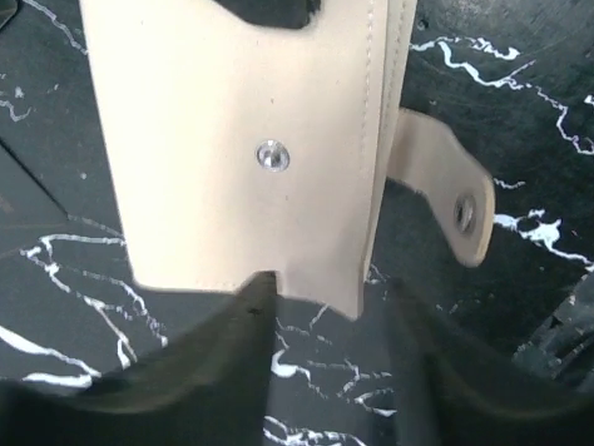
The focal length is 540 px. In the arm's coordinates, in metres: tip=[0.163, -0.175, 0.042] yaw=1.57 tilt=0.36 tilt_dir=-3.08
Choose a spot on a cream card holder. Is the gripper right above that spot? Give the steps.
Cream card holder: pixel (258, 133)
Going straight down, the gripper lands at: (328, 274)
Gap right in the image ~ -0.017 m
Gap up in the image ~ 0.042 m
Image right, in the arm's axes = (cos(yaw), sin(yaw)) = (cos(1.57), sin(1.57)) = (0.001, 1.000)
Image up, in the arm's axes = (-sin(yaw), cos(yaw)) = (-1.000, 0.001)
Move = gap right * image right + gap up * image up = -0.017 * (0.001, 1.000) + 0.042 * (-1.000, 0.001) = (-0.042, -0.017) m
Goal = tip + move = (0.163, -0.175) + (-0.042, -0.017) = (0.121, -0.192) m
Length of the move = sqrt((-0.042)**2 + (-0.017)**2) = 0.045 m
Lined up (within 0.02 m)? 0.045 >= 0.02, so no
